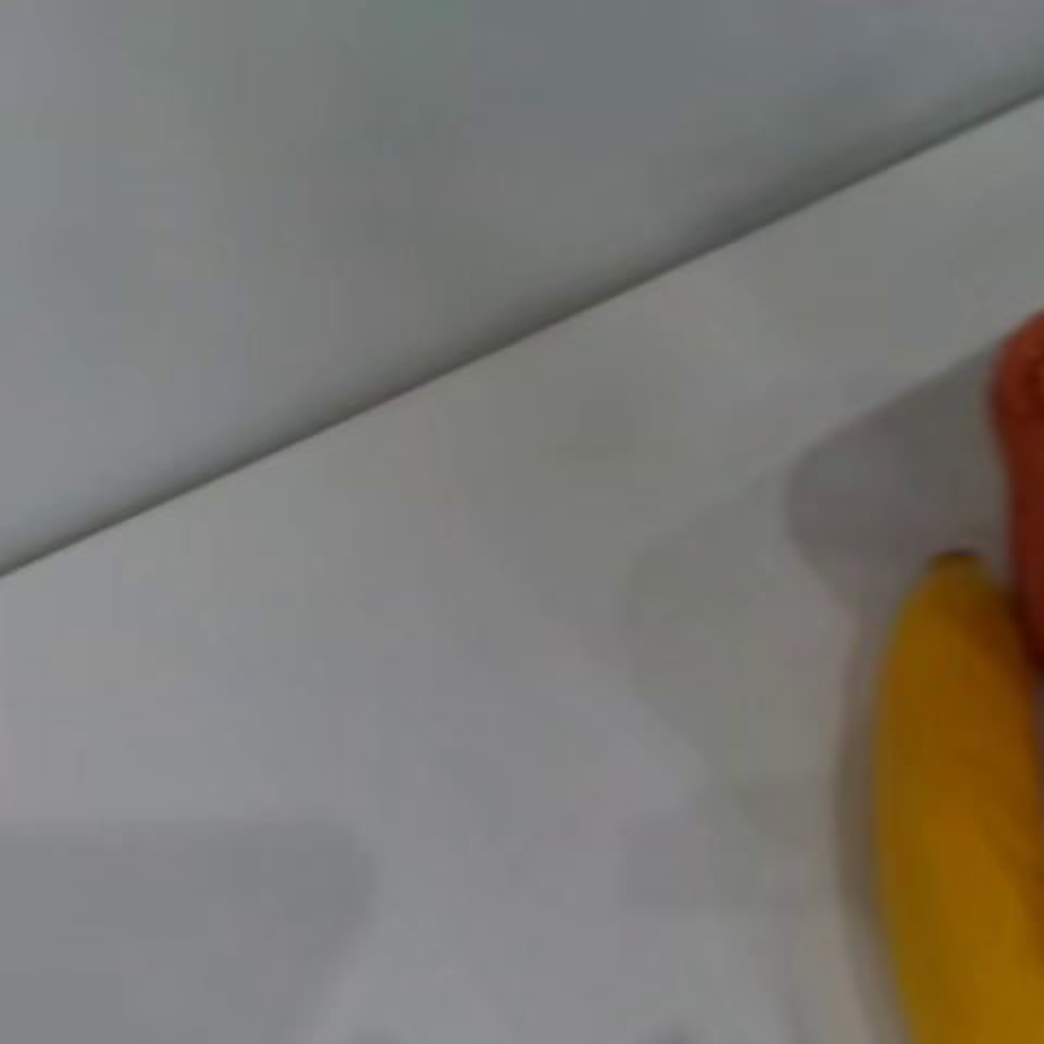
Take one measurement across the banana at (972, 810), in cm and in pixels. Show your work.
Real span ≈ 4.1 cm
Opposite edges: (873, 831), (1043, 796)
Span in pixels = √((1043 - 873)² + (831 - 796)²) = 174 px
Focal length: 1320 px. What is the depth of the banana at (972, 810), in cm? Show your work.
Distance from the camera = focal length × real span / span in pixels = 1320 × 4.1 / 174 = 31.1 cm
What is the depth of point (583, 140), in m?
0.394
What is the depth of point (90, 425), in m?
0.364
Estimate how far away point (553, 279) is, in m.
0.435
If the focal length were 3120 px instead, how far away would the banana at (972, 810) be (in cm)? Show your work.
Distance from the camera = focal length × real span / span in pixels = 3120 × 4.1 / 174 = 73.5 cm
